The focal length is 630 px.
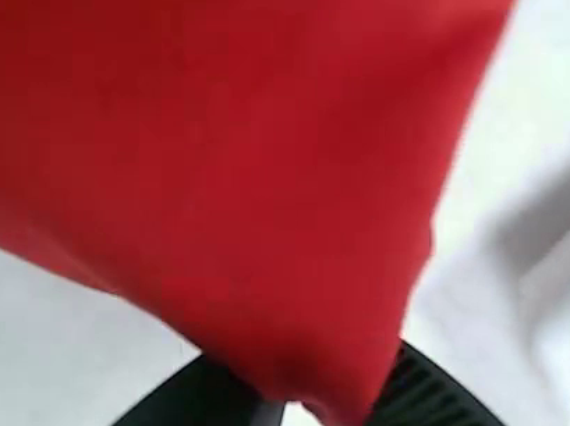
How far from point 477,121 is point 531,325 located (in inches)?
1.72

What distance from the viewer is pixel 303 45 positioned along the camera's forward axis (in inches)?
4.79

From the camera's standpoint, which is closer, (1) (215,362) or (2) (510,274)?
(1) (215,362)

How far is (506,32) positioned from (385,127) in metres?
0.032

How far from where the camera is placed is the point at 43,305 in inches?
5.25

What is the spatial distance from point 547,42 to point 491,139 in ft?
0.074

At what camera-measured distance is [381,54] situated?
122 mm

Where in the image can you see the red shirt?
(202, 123)

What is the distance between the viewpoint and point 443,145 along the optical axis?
12.6cm

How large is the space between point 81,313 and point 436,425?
7.8 cm

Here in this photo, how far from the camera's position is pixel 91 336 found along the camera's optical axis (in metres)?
0.136

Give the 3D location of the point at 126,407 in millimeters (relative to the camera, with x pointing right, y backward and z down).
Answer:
(-34, -140, 42)

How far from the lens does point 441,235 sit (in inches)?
5.35

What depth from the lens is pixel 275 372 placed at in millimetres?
112

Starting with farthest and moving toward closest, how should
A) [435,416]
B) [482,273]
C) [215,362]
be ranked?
1. [482,273]
2. [215,362]
3. [435,416]

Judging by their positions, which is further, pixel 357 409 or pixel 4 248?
pixel 4 248

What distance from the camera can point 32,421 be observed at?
13.9cm

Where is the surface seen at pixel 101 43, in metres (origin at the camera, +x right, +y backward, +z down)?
(-0.033, -0.121, -0.031)
